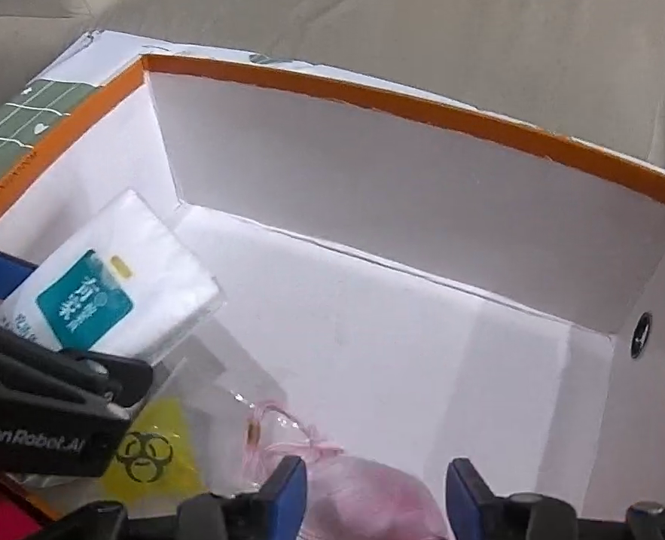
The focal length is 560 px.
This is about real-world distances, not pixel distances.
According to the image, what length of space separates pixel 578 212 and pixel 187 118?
8.45 inches

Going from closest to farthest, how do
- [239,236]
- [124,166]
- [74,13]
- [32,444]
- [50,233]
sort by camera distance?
[32,444] → [50,233] → [124,166] → [239,236] → [74,13]

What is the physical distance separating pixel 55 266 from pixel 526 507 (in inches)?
7.44

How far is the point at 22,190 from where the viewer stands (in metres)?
0.24

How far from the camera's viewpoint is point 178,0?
0.66 m

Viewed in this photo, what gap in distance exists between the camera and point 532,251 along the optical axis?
27.0cm

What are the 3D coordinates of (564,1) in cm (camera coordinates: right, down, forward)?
(27.8, -34.4, 60.7)

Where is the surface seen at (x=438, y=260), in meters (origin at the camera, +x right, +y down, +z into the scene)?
(0.058, -0.006, 0.305)

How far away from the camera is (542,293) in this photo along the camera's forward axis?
287 millimetres

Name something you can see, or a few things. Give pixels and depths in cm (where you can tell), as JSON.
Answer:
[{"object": "tissue pack", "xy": [115, 297], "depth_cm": 19.6}, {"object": "pouch", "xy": [379, 499]}]

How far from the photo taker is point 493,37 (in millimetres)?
534

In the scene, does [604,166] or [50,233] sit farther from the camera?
[50,233]

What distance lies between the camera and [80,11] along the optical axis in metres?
0.70

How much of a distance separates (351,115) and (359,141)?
0.050 ft

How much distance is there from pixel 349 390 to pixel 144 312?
121mm

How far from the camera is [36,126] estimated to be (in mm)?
470

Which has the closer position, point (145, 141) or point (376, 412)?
point (376, 412)

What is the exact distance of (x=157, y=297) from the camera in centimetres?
19.5
